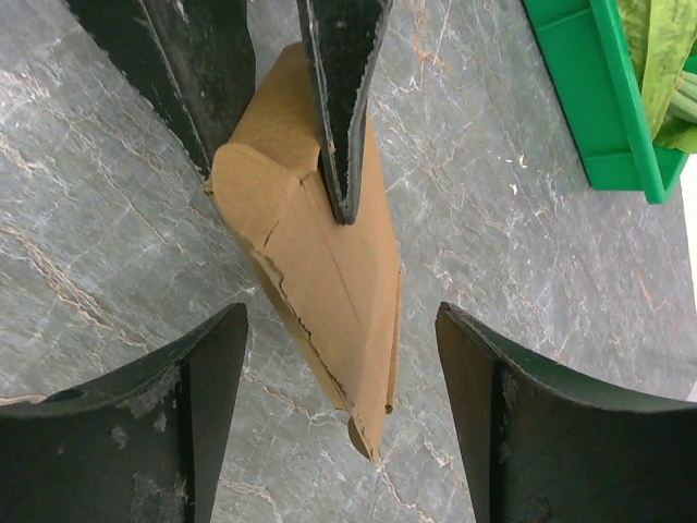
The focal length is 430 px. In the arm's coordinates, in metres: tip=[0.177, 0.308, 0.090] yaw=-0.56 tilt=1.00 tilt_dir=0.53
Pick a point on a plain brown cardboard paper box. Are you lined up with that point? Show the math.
Plain brown cardboard paper box: at (330, 277)
Spot straight below the gripper: (340, 314)
Offset right in the picture ≈ -0.021 m
Offset up in the picture ≈ 0.015 m
Picture right, in the arm's axes = (cos(yaw), sin(yaw)) = (cos(-0.56), sin(-0.56)) = (0.847, -0.531)
Picture up, in the arm's axes = (-sin(yaw), cos(yaw)) = (0.531, 0.847)
Move = offset right × picture right + offset up × picture up = -0.021 × (0.847, -0.531) + 0.015 × (0.531, 0.847) = (-0.010, 0.024) m
Target = tip + move = (0.177, 0.308) + (-0.010, 0.024) = (0.167, 0.332) m
Distance to move = √((-0.010)² + 0.024²) = 0.026 m
Lined up (within 0.02 m)? 0.026 ≥ 0.02, so no
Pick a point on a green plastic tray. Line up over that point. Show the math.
Green plastic tray: at (579, 33)
Spot straight below the gripper: (340, 314)
Offset right in the picture ≈ 0.241 m
Offset up in the picture ≈ 0.179 m
Picture right, in the arm's axes = (cos(yaw), sin(yaw)) = (cos(-0.56), sin(-0.56)) = (0.847, -0.531)
Picture up, in the arm's axes = (-sin(yaw), cos(yaw)) = (0.531, 0.847)
Move = offset right × picture right + offset up × picture up = 0.241 × (0.847, -0.531) + 0.179 × (0.531, 0.847) = (0.299, 0.024) m
Target = tip + move = (0.177, 0.308) + (0.299, 0.024) = (0.476, 0.332) m
Distance to move = √(0.299² + 0.024²) = 0.300 m
Already lined up (within 0.02 m)? 0.300 ≥ 0.02, so no
